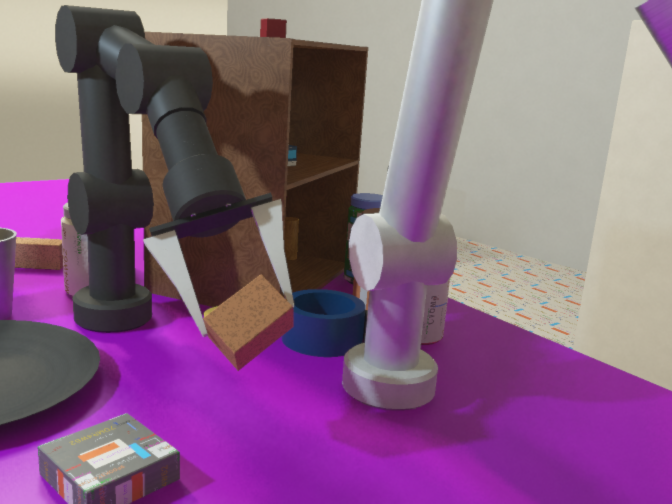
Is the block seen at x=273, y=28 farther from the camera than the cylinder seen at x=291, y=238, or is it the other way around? Comparing the block seen at x=273, y=28 with the cylinder seen at x=291, y=238, the object at greater depth is the cylinder.
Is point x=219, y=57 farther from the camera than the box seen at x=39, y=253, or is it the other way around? Comparing point x=219, y=57 with the box seen at x=39, y=253, the object at greater depth is the box seen at x=39, y=253.
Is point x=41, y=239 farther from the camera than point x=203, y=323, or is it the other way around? Comparing point x=41, y=239 with point x=203, y=323, the object at greater depth is point x=41, y=239.
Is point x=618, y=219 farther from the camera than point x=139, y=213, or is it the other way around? Comparing point x=618, y=219 with point x=139, y=213, the object at greater depth is point x=618, y=219.
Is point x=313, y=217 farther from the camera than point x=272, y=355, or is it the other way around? Comparing point x=313, y=217 with point x=272, y=355, the object at greater depth is point x=313, y=217.
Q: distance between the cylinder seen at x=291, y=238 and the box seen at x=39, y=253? Taking depth into account, the cylinder seen at x=291, y=238 and the box seen at x=39, y=253 are 39.2 cm apart.
